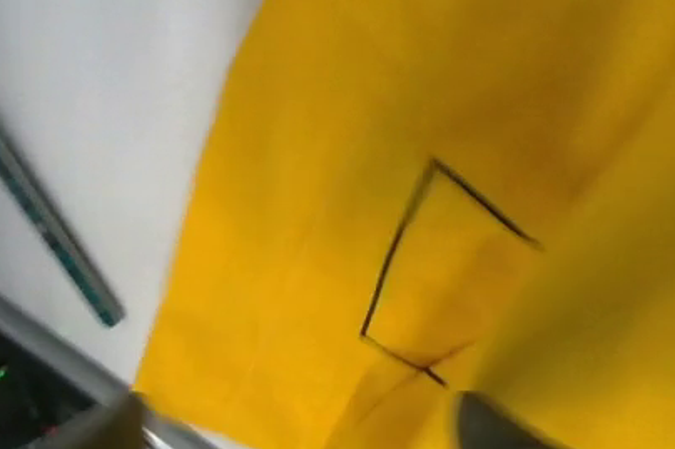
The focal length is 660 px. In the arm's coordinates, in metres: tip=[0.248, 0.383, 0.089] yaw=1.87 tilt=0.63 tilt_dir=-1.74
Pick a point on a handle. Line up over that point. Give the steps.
Handle: at (12, 171)
Spot straight below the gripper: (429, 267)
Gap right in the image ≈ -0.207 m
Gap up in the image ≈ -0.019 m (as if seen from straight overhead; perspective puts the point's pixel above the landing spot)
Image right, in the arm's axes = (cos(yaw), sin(yaw)) = (cos(1.87), sin(1.87)) = (-0.295, 0.956)
Image up, in the arm's axes = (-sin(yaw), cos(yaw)) = (-0.956, -0.295)
Move = gap right × image right + gap up × image up = -0.207 × (-0.295, 0.956) + (-0.019) × (-0.956, -0.295) = (0.079, -0.192) m
New position = tip + move = (0.248, 0.383) + (0.079, -0.192) = (0.327, 0.191) m
Distance to move = √(0.079² + (-0.192)²) = 0.208 m
Lined up before moving (within 0.02 m)? 0.208 ≥ 0.02, so no
